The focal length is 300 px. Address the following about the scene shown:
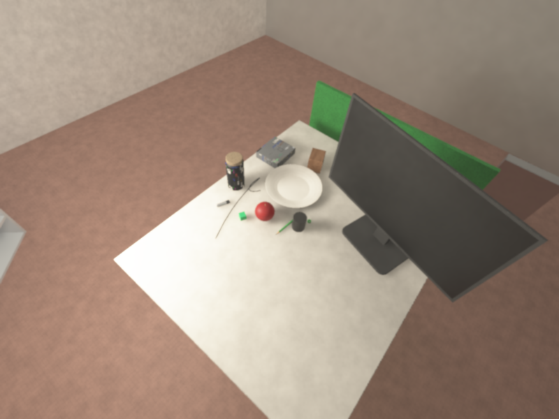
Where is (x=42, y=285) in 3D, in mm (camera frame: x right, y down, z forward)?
(-1430, 463, 1830)

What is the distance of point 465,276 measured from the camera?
82.1cm

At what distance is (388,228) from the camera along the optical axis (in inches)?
39.39

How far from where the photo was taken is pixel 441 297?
195.1 centimetres

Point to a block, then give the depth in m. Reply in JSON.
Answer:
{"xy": [316, 160], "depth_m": 1.233}

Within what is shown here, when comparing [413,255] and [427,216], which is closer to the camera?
[427,216]

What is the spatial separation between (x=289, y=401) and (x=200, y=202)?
0.721m

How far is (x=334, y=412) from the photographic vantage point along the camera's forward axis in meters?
0.784

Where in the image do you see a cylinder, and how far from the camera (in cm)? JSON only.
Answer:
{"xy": [299, 221], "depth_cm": 105.8}

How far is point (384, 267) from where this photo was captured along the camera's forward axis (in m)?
1.029

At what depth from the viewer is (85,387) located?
5.054 ft

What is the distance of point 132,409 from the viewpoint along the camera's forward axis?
149.8cm

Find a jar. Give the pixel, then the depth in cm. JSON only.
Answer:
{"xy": [235, 171], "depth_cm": 110.3}

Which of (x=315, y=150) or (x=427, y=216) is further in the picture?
(x=315, y=150)

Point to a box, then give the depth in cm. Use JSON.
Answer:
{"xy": [275, 152], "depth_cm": 129.2}

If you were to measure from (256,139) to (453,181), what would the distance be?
217.1 centimetres

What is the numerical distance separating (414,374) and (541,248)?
4.737ft

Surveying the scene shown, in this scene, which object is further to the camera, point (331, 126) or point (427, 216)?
point (331, 126)

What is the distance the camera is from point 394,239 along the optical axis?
1001 mm

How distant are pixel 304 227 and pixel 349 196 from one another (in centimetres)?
20.2

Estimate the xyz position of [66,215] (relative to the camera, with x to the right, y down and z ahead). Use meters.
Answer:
(-1.504, 0.042, 2.132)
